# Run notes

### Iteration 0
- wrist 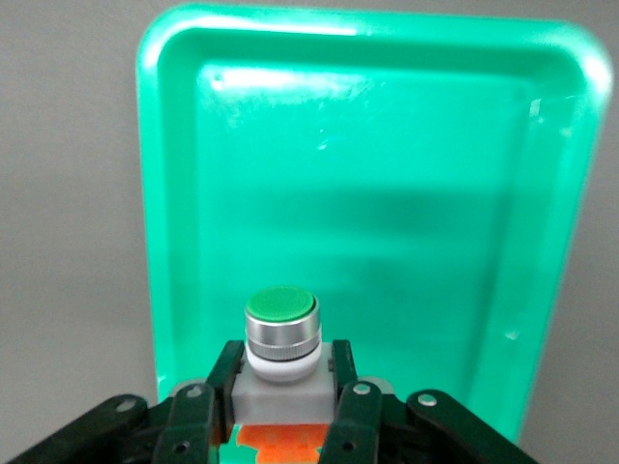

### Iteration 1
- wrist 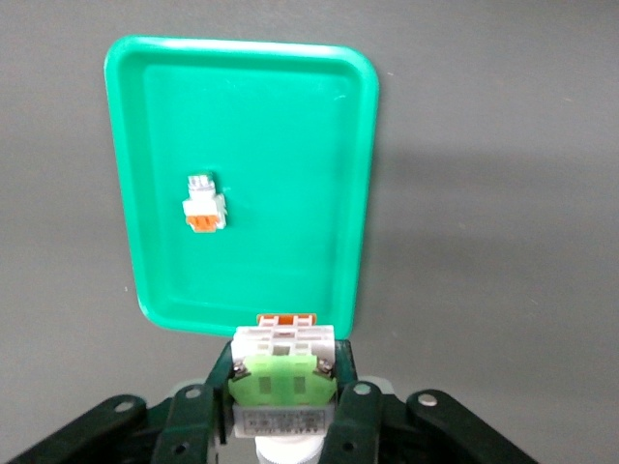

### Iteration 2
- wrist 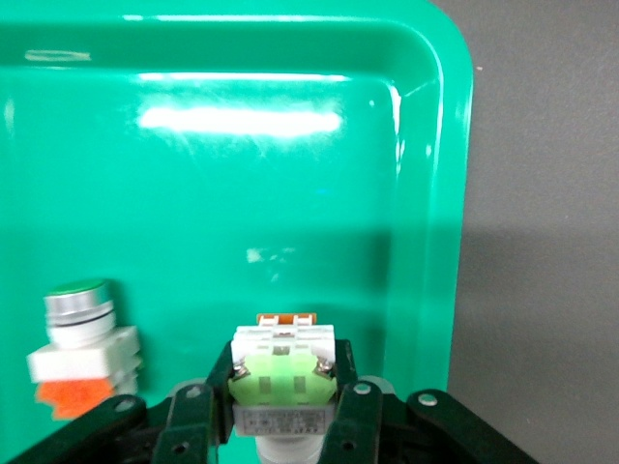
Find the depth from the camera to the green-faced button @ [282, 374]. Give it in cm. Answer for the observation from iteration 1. 12.8
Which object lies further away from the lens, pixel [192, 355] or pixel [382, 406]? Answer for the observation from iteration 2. pixel [192, 355]
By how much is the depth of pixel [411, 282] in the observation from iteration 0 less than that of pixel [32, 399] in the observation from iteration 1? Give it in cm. 33.1
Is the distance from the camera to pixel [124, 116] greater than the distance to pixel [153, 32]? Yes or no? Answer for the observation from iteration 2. yes
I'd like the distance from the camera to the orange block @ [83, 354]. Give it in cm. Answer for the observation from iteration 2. 17.8
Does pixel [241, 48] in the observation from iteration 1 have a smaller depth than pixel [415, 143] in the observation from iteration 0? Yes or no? no
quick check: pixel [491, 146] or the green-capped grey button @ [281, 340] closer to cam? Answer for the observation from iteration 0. green-capped grey button @ [281, 340]
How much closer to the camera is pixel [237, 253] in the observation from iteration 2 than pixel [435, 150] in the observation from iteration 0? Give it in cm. 5.1
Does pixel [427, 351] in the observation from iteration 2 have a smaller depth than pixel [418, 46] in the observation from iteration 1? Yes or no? yes
